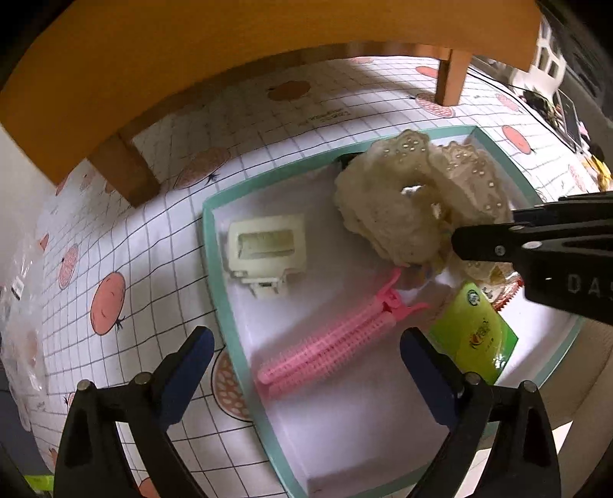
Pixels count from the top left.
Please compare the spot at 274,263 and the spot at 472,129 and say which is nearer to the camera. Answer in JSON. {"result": "spot at 274,263"}
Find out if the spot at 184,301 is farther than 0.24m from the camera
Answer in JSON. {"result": false}
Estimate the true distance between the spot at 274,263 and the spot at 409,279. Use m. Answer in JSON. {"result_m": 0.091}
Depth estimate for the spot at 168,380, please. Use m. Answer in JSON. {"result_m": 0.064}
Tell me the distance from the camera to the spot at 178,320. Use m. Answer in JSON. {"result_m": 0.162}
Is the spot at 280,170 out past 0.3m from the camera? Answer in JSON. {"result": false}
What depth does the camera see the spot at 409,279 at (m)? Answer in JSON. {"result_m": 0.150}
